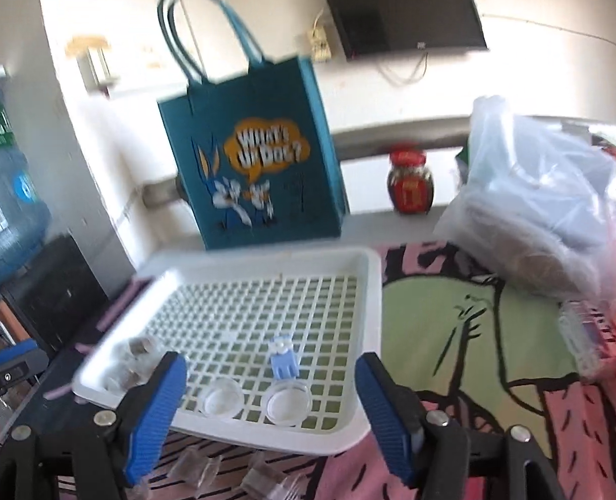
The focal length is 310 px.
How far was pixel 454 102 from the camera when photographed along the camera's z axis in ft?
4.369

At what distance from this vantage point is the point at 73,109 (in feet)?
1.391

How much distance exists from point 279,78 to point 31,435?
475 mm

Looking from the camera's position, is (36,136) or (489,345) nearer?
(489,345)

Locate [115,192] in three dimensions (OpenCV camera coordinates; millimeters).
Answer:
(-390, -126, 540)

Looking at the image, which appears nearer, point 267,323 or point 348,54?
point 267,323

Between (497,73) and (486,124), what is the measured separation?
1.443 metres

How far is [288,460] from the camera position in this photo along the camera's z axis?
0.192m

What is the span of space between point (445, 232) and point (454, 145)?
0.204 meters

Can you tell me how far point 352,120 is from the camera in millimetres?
1487

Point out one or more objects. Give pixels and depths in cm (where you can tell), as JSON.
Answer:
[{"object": "clear plastic bag", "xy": [542, 201]}, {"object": "red jar", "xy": [410, 182], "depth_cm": 48.2}, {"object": "blue clip", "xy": [285, 362], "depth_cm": 24.3}, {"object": "white slotted tray", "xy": [372, 337], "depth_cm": 24.4}, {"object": "teal cartoon tote bag", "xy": [265, 171], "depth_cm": 49.0}]

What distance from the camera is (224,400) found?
237 millimetres

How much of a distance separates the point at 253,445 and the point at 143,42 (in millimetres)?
932

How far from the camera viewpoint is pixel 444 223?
1.313ft

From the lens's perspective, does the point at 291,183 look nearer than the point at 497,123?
No

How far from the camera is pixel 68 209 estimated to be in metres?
0.515

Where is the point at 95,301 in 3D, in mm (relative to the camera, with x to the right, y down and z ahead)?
(-445, 102, 535)

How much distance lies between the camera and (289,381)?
246 mm
